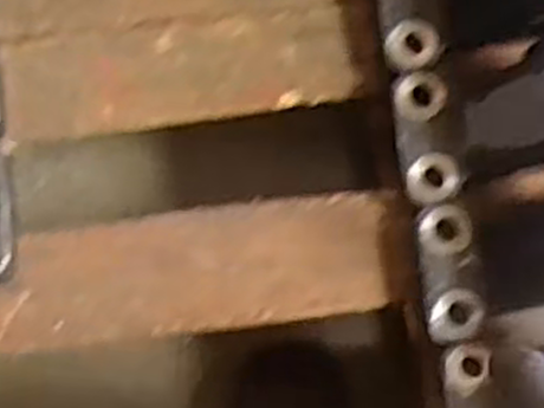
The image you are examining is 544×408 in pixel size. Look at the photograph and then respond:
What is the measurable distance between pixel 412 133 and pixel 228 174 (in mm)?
243

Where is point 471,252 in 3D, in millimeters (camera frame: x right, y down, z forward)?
(120, 29, 556)

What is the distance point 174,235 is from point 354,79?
149 mm

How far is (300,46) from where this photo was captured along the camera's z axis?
1.989ft

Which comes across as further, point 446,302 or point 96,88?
point 96,88

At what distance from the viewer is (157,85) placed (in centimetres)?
60.1

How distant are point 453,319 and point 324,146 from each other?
302 mm

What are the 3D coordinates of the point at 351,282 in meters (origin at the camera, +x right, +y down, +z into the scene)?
(0.049, 0.048, 0.575)

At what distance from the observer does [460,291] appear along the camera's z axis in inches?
21.57

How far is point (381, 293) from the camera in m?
0.57

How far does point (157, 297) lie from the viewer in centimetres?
57.8

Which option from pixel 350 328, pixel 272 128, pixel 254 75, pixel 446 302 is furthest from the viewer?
pixel 272 128

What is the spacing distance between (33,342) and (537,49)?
33.8cm

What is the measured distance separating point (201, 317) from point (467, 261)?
0.533 feet

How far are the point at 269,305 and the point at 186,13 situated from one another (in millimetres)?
190

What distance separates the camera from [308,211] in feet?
1.92

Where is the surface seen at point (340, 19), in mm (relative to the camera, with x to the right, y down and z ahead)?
(44, -118, 608)

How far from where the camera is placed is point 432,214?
557 mm

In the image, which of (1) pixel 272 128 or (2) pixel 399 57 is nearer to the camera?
(2) pixel 399 57

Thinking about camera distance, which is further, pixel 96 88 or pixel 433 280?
pixel 96 88

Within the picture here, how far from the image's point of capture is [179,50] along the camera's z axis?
609 millimetres

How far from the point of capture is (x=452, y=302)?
0.55 meters

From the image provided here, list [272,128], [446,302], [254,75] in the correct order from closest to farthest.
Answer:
[446,302], [254,75], [272,128]
